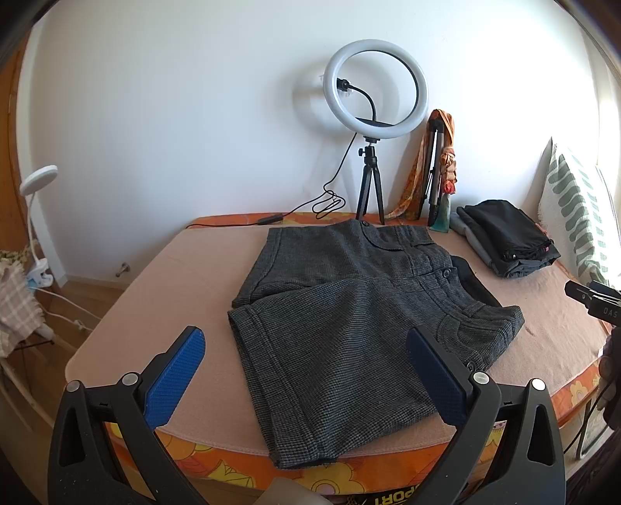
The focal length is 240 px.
1. Check: the spot at (354, 266) nearer than 150 mm to camera? (yes/no)
No
2. how about the pink-covered bed at (186, 280), is it farther than 200 mm from the camera
(yes/no)
Yes
3. What's the z-distance of the spot at (196, 201) from the camera? [millimeters] A rough figure will do.
It's roughly 641 mm from the lens.
4. Of the spot at (450, 167) and the spot at (363, 276), which lies nearer to the camera?
the spot at (363, 276)
5. I'd like to know how much farther the spot at (293, 180) is than the spot at (128, 346) from where the camera is. [millimeters] A rough figure will do.
Looks like 344 mm.
6. camera to the spot at (404, 75) distance pls
[millimeters] A rough figure will do.
About 437 mm.
7. distance the spot at (354, 266) and the pink-covered bed at (186, 280)
[millimeters] A rough figure will do.
It comes to 304 mm.
